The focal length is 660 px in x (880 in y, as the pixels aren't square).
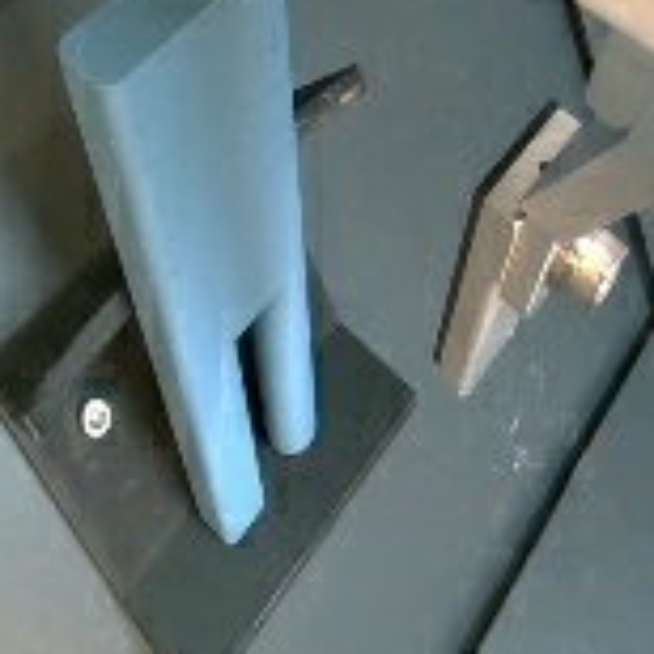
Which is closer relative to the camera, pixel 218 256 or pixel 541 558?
pixel 218 256

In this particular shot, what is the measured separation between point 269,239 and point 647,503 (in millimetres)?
286

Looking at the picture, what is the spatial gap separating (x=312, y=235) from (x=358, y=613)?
129 mm

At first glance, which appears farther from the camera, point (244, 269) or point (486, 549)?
point (486, 549)

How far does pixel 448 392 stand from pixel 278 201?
17.8 cm

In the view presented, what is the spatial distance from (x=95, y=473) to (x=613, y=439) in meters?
0.291

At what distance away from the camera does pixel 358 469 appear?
250mm

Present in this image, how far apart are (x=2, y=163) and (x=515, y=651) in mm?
283

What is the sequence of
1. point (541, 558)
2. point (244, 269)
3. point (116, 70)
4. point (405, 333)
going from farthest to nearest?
1. point (541, 558)
2. point (405, 333)
3. point (244, 269)
4. point (116, 70)

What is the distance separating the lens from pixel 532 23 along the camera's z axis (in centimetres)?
35.8

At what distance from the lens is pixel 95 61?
0.395 feet

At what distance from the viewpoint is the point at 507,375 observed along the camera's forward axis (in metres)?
0.354

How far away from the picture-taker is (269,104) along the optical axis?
15.4cm

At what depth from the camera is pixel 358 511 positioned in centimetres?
29.8

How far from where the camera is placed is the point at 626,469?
0.379 metres

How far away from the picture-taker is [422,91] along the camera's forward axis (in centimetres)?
31.2

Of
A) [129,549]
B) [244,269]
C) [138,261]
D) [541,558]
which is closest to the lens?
[138,261]

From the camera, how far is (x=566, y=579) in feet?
1.148

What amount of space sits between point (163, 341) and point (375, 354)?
0.404 feet

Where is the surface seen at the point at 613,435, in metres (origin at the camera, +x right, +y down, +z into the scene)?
(0.161, 0.046, 0.387)

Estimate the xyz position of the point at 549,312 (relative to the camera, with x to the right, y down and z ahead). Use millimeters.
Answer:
(122, -6, 374)

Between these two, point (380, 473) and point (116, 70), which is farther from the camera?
point (380, 473)

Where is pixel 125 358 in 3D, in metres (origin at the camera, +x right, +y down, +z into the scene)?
(-0.070, 0.008, 0.224)
